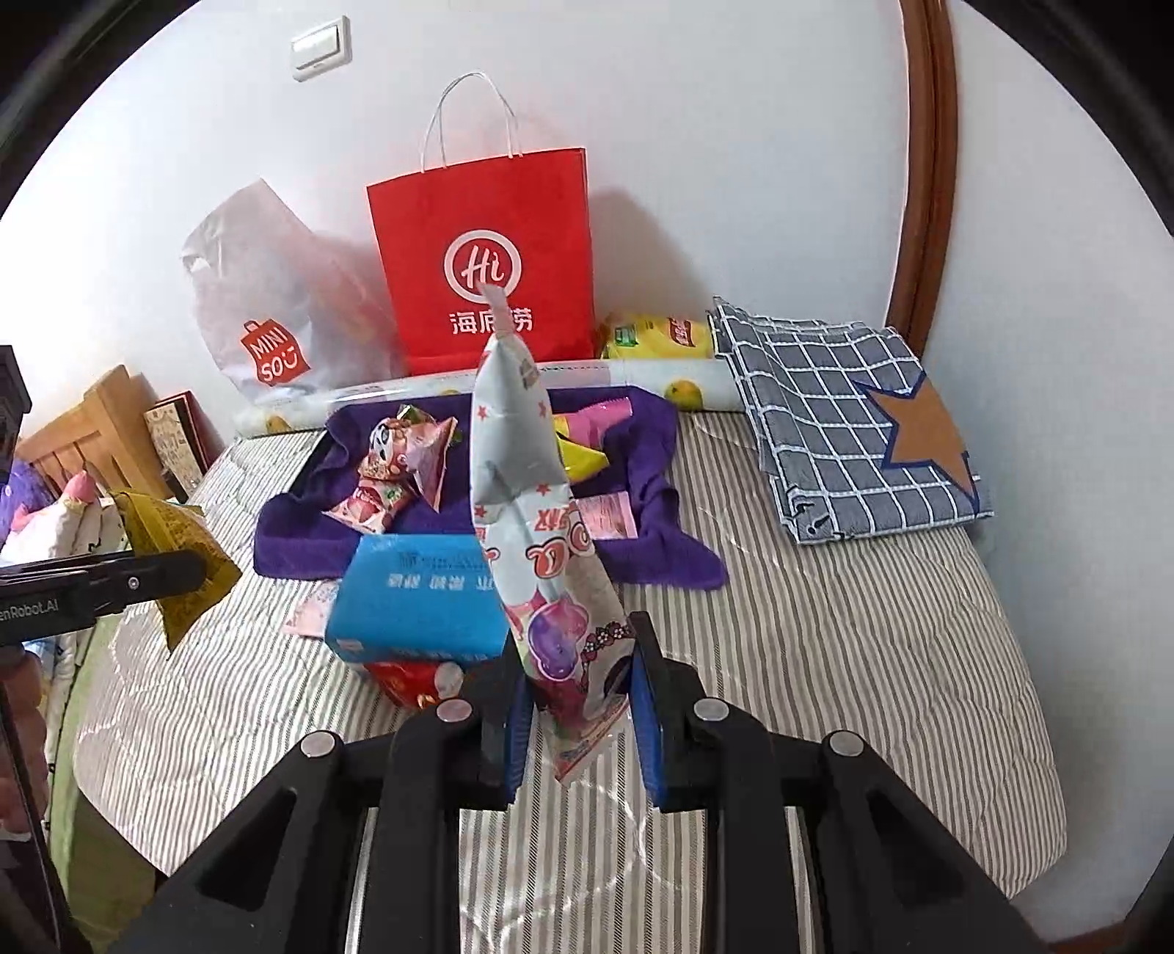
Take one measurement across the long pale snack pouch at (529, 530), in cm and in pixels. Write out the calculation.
True size ≈ 2.2 cm
Endpoints: (481, 546), (582, 513)
Size in pixels = √((582 - 481)² + (546 - 513)²) = 106 px
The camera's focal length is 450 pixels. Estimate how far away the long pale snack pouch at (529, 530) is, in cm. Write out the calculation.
Distance from the camera = focal length · true size / size in pixels = 450 · 2.2 / 106 = 9.3 cm
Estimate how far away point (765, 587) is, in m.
0.31
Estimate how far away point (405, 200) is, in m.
0.36
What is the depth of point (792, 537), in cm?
34.2
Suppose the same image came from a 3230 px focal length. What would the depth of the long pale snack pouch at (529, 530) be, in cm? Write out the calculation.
Distance from the camera = focal length · true size / size in pixels = 3230 · 2.2 / 106 = 67.0 cm
